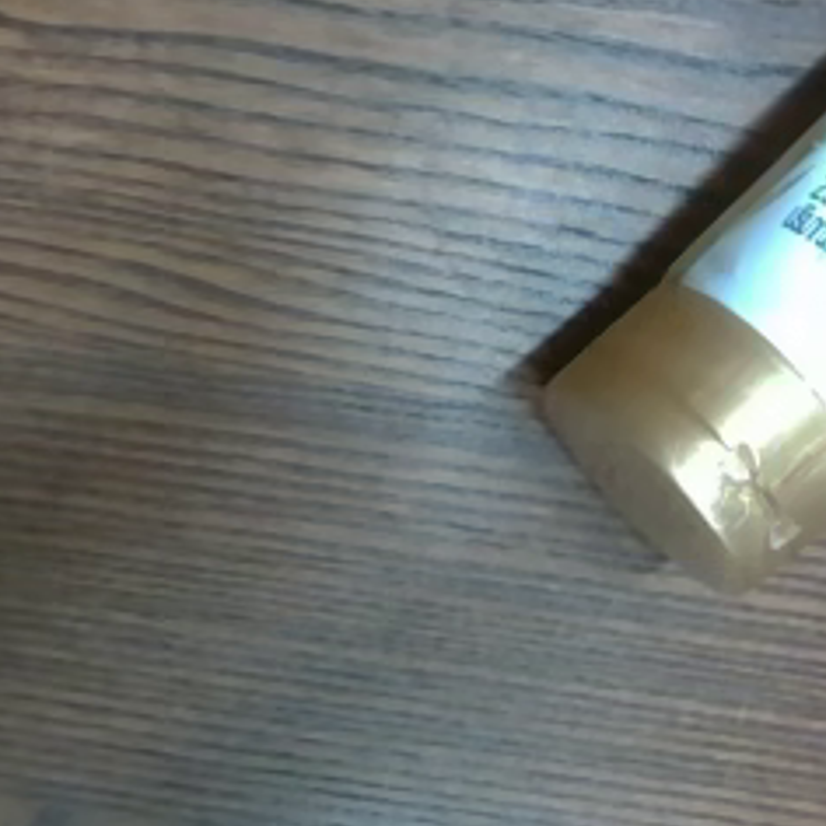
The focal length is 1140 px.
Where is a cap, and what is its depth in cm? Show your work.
Position in the image: (691, 421)
Opposite edges: (610, 333), (800, 544)
Size in the image = √((800 - 610)² + (544 - 333)²) = 284 px
Real size ≈ 4.5 cm
Depth = focal length × real size / size in the image = 1140 × 4.5 / 284 = 18.1 cm
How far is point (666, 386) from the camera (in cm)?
16.8
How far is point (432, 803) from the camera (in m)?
0.230
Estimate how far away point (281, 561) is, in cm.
22.2
